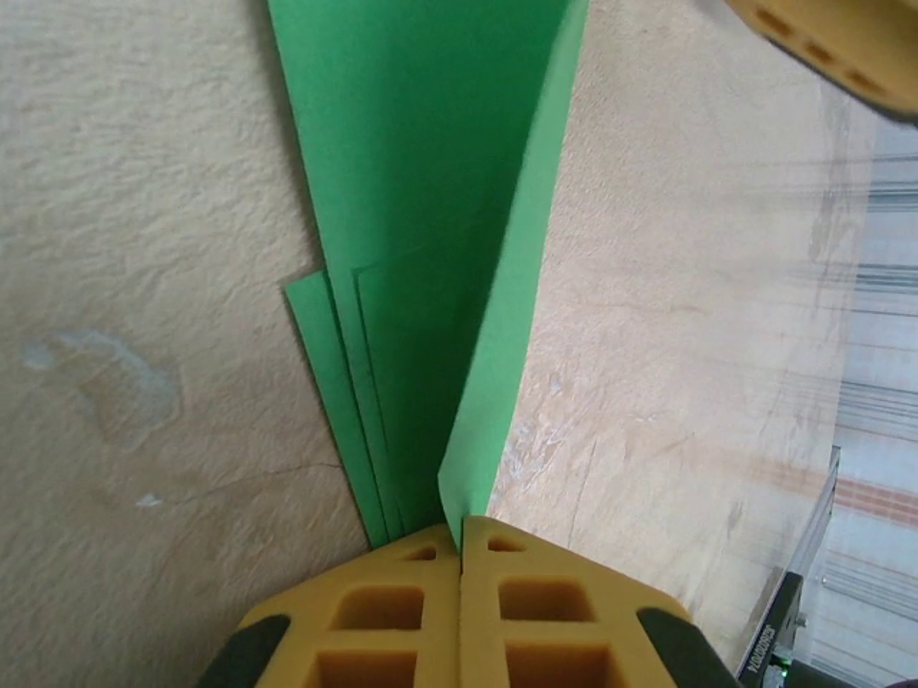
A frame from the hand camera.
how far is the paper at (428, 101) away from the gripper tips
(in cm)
7
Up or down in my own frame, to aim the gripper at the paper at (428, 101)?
up
